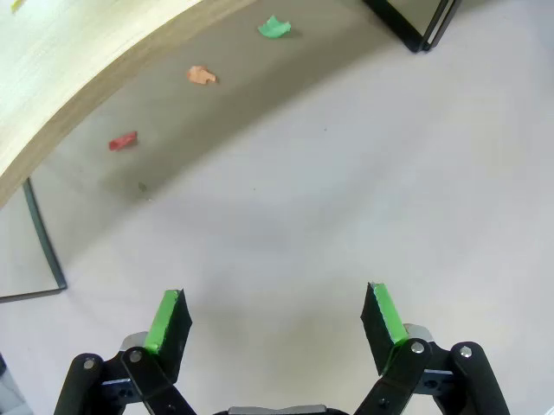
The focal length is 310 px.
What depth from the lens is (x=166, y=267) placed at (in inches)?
9.46

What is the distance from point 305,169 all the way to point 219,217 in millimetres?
76

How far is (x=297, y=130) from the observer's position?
0.239 metres

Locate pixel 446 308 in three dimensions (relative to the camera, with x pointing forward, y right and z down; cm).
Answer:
(21.7, 13.3, 7.6)

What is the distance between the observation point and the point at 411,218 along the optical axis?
0.225 meters

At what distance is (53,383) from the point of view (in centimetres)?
24.4

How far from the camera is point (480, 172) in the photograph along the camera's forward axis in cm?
22.2

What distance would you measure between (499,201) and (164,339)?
261mm

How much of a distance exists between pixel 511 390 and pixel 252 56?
391 millimetres

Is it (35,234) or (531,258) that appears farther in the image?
(35,234)

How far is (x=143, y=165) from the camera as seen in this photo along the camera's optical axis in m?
0.249

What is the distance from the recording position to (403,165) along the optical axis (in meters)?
0.229

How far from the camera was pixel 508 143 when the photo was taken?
0.221 metres

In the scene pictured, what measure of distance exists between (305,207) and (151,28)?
0.171 metres

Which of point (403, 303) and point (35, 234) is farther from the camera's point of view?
point (35, 234)

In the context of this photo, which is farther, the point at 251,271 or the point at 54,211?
the point at 54,211

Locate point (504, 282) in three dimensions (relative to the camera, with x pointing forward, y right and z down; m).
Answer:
(0.213, 0.191, 0.059)

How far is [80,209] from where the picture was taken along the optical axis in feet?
0.830

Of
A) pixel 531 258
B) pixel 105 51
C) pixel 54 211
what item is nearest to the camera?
pixel 105 51

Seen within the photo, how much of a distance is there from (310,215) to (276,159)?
50 mm

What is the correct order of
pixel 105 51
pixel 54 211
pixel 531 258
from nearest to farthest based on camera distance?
1. pixel 105 51
2. pixel 531 258
3. pixel 54 211

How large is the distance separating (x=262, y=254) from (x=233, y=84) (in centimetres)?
14.2

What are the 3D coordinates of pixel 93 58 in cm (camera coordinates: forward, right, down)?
(8.5, -6.3, -5.3)
